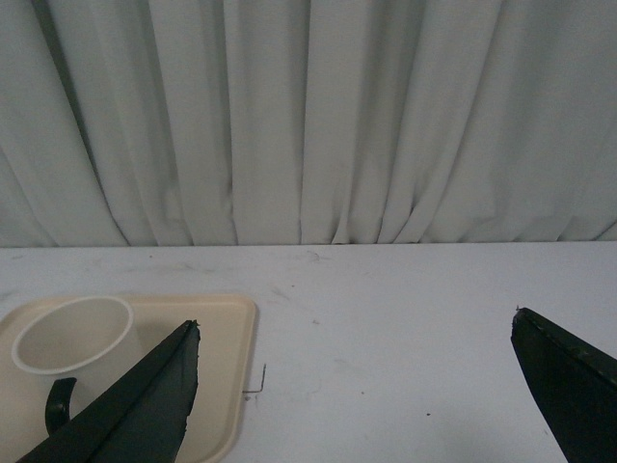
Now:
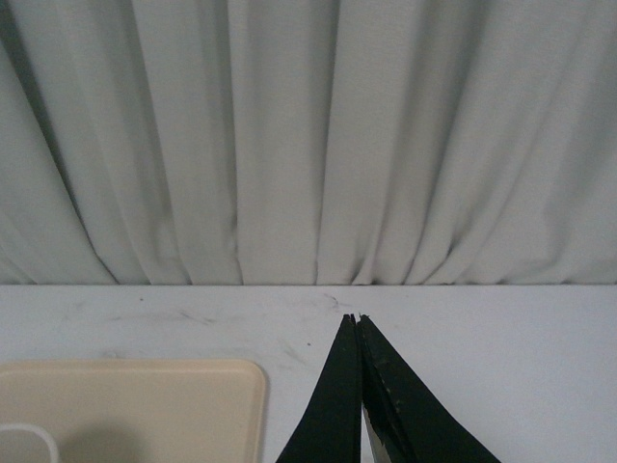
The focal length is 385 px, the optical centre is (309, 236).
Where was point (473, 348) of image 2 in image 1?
[430, 287]
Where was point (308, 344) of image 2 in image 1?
[293, 286]
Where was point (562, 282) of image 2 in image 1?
[512, 240]
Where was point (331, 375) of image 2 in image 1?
on the gripper
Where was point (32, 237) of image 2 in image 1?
[59, 201]
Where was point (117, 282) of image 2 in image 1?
[128, 243]
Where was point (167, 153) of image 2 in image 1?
[174, 124]
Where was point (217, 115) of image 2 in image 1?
[215, 92]
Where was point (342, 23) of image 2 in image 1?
[312, 17]
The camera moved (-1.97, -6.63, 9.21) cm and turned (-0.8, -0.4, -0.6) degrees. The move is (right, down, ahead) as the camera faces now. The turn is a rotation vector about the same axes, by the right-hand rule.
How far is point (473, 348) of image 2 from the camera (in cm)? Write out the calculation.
Same point in image 1: (430, 287)
Lens distortion: small
With the camera's turn undone = (430, 287) rotated by (0.8, 0.4, 0.6) degrees = (432, 283)
Shift in y = 283 − 348 = -65 px
Pixels from centre = 283 − 236 = 47 px
Depth = (focal length × move down − pixels from centre × move ahead) ÷ shift = (385 × (-6.63) − 47 × 9.21) ÷ (-65) = (-2552.55 − 432.87) ÷ (-65) = -2985.42 ÷ (-65) = 45.9 cm
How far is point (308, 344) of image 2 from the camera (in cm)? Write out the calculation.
Same point in image 1: (293, 286)
Lens distortion: small
With the camera's turn undone = (293, 286) rotated by (0.8, 0.4, 0.6) degrees = (295, 280)
Shift in y = 280 − 344 = -64 px
Pixels from centre = 280 − 236 = 44 px
Depth = (focal length × move down − pixels from centre × move ahead) ÷ shift = (385 × (-6.63) − 44 × 9.21) ÷ (-64) = (-2552.55 − 405.24) ÷ (-64) = -2957.79 ÷ (-64) = 46.2 cm
